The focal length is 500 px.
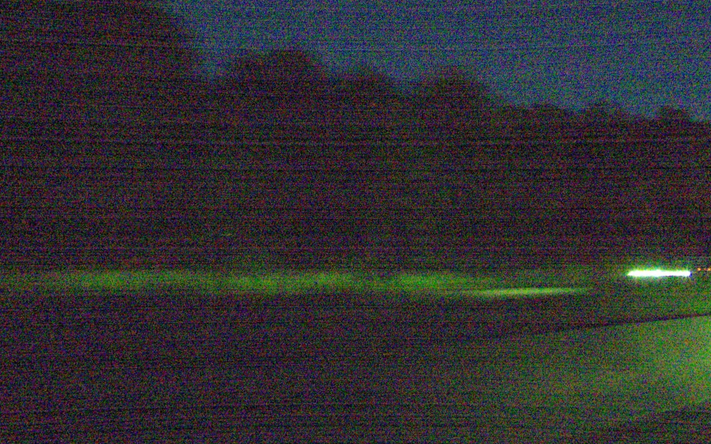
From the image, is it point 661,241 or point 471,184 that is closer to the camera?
point 471,184

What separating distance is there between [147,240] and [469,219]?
18.8 metres

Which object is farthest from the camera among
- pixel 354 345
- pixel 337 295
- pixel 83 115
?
pixel 83 115

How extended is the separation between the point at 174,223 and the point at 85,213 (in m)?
3.55

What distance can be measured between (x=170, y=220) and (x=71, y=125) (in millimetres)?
6005

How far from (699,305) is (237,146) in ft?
71.2

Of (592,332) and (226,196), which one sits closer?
(592,332)

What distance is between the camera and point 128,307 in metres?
2.97

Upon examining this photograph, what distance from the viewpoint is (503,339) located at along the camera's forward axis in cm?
380

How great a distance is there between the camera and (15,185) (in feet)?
79.0

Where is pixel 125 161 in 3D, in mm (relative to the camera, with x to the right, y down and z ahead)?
(-9792, -2462, 21848)

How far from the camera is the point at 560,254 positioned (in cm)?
3814

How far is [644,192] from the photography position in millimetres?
37470

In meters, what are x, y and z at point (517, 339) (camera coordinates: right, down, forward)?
(1.27, 0.89, 3.86)

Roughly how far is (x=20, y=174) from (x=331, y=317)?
86.6 ft

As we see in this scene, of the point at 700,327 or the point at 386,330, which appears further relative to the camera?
the point at 700,327

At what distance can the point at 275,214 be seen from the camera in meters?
26.1

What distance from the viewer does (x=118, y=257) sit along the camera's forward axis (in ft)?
74.4

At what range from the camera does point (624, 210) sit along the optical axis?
1525 inches

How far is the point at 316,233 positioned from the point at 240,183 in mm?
5108

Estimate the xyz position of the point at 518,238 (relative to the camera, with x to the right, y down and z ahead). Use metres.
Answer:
(11.05, 1.08, 33.36)

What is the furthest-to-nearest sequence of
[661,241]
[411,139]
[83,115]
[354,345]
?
1. [661,241]
2. [411,139]
3. [83,115]
4. [354,345]

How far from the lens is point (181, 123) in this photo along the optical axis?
2460cm
